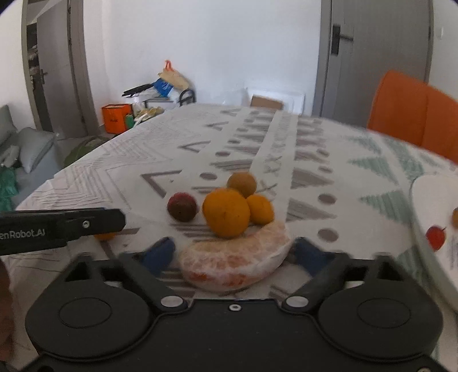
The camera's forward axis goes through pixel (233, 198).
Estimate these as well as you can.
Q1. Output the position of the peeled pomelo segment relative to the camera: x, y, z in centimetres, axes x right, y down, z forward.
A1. 0.0, 4.5, 12.6

